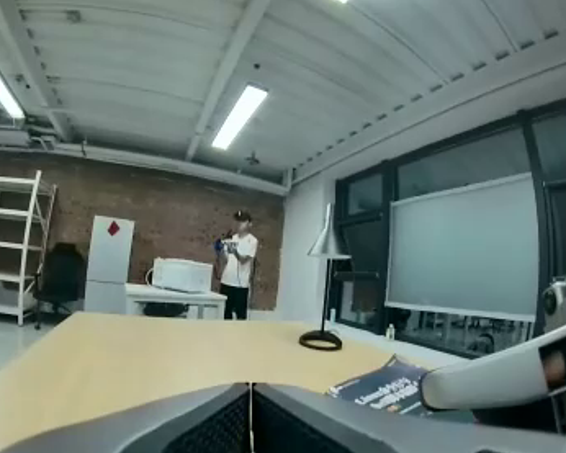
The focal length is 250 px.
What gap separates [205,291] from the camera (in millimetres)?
2027

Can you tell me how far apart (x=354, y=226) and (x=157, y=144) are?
328.2cm

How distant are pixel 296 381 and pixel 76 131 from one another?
448.3 cm

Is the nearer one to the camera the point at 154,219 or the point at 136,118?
the point at 136,118

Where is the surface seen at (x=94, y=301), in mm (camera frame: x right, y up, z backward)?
(-2372, -901, -2458)

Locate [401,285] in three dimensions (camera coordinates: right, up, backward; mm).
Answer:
(1388, -649, -2711)

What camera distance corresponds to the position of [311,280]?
11.967 feet

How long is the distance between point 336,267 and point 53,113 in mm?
4507

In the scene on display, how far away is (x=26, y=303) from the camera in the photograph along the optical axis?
6.953 feet

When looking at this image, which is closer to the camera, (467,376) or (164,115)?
(467,376)

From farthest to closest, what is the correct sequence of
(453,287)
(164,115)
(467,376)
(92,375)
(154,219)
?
(154,219) → (164,115) → (453,287) → (92,375) → (467,376)

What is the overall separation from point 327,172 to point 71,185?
3975 millimetres

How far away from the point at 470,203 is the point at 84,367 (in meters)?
2.962

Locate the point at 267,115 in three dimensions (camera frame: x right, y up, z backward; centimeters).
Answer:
(-16.7, 136.8, -294.3)

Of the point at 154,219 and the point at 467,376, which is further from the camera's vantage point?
the point at 154,219

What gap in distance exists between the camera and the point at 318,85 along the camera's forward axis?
240.7 cm

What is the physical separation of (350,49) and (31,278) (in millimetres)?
4579

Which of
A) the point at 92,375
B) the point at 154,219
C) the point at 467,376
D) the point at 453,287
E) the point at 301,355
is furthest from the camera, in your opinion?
the point at 154,219

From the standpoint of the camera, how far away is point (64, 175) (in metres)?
2.946

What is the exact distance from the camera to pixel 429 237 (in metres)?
2.535

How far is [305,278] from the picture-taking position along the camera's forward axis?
148.89 inches

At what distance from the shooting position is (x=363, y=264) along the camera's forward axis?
337.6 cm

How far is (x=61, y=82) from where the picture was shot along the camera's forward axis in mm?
1985
